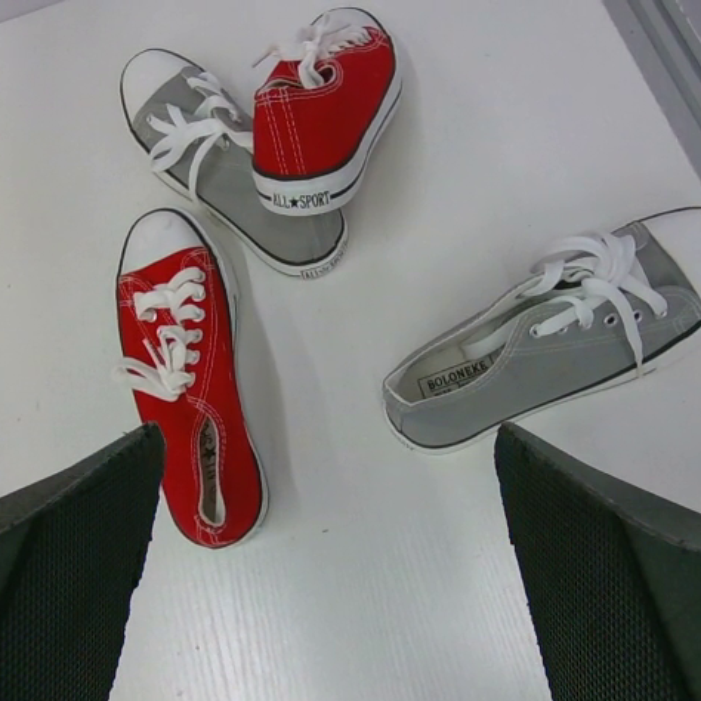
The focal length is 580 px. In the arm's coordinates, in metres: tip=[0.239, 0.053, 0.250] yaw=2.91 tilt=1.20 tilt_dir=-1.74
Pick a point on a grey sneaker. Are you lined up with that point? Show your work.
Grey sneaker: at (195, 133)
Spot straight below the gripper: (394, 505)
Gap right in the image ≈ -0.124 m
Gap up in the image ≈ 0.255 m
Image right, in the arm's axes = (cos(yaw), sin(yaw)) = (cos(2.91), sin(2.91)) = (-0.973, 0.230)
Image up, in the arm's axes = (-sin(yaw), cos(yaw)) = (-0.230, -0.973)
Move = gap right · image right + gap up · image up = -0.124 · (-0.973, 0.230) + 0.255 · (-0.230, -0.973) = (0.062, -0.277) m
New position = tip + move = (0.239, 0.053) + (0.062, -0.277) = (0.301, -0.224) m
Distance to move = √(0.062² + (-0.277)²) = 0.284 m
Lined up (within 0.02 m)? 0.284 ≥ 0.02, so no
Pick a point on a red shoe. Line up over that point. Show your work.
Red shoe: at (176, 292)
Spot straight below the gripper: (394, 505)
Gap right in the image ≈ -0.137 m
Gap up in the image ≈ 0.140 m
Image right, in the arm's axes = (cos(yaw), sin(yaw)) = (cos(2.91), sin(2.91)) = (-0.973, 0.230)
Image up, in the arm's axes = (-sin(yaw), cos(yaw)) = (-0.230, -0.973)
Move = gap right · image right + gap up · image up = -0.137 · (-0.973, 0.230) + 0.140 · (-0.230, -0.973) = (0.101, -0.168) m
New position = tip + move = (0.239, 0.053) + (0.101, -0.168) = (0.340, -0.115) m
Distance to move = √(0.101² + (-0.168)²) = 0.196 m
Lined up before the move (within 0.02 m)? 0.196 ≥ 0.02, so no
